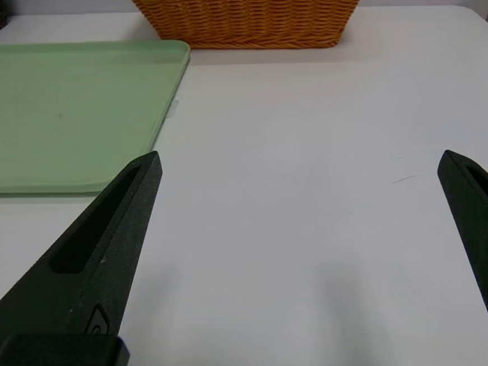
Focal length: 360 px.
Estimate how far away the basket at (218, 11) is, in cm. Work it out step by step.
Physical span ≈ 24.4 cm
Opposite edges: (140, 11), (352, 11)
Span in the image = 352 − 140 = 212 px
Distance from the camera = focal length × physical span ÷ span in the image = 360 × 24.4 ÷ 212 = 41.4 cm
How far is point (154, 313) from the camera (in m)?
0.20
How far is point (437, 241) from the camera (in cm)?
22.7
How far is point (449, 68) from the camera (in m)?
0.41
